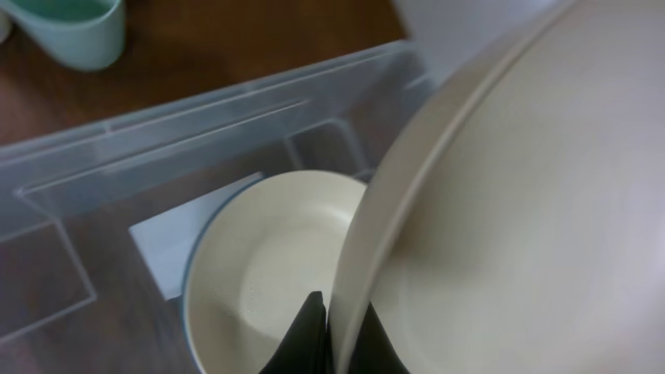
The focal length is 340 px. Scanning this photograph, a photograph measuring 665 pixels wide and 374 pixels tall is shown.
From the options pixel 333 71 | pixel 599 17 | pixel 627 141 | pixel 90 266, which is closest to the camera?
pixel 599 17

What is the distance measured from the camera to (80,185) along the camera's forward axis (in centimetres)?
22.4

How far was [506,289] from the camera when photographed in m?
0.13

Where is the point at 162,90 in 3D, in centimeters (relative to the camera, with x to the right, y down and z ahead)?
(-15.6, -8.9, 31.4)

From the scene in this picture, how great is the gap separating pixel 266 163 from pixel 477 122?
0.883ft

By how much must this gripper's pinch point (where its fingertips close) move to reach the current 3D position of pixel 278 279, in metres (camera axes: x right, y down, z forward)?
(-0.046, 0.050, 0.212)

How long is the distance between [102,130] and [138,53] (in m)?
0.18

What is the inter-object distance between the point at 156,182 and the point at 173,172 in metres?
0.02

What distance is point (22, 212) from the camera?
0.26 metres

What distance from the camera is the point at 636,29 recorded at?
0.310 feet

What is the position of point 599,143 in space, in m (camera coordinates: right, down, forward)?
(0.093, -0.015, 0.115)

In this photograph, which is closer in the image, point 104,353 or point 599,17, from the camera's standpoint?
point 599,17

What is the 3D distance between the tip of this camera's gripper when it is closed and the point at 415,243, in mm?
36

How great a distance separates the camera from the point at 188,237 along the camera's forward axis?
0.30m

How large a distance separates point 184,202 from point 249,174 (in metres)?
0.07

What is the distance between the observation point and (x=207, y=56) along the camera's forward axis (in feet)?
1.10

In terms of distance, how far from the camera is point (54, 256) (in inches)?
10.24

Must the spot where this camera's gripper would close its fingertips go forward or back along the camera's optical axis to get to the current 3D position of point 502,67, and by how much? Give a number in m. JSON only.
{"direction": "back", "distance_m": 0.030}

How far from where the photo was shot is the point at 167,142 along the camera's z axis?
22.2 cm

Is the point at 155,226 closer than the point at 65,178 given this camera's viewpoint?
No

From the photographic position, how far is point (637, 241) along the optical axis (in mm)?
135

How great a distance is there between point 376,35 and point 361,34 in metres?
0.02

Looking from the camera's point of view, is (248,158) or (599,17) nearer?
(599,17)

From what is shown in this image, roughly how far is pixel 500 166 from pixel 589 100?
0.03 metres

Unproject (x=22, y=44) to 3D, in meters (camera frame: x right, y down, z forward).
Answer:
(-0.252, -0.117, 0.274)

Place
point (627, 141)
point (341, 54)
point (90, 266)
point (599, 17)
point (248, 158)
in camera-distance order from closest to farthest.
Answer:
1. point (599, 17)
2. point (627, 141)
3. point (90, 266)
4. point (248, 158)
5. point (341, 54)

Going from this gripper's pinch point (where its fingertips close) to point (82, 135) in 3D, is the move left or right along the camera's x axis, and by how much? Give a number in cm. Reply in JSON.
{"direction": "left", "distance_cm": 12.4}
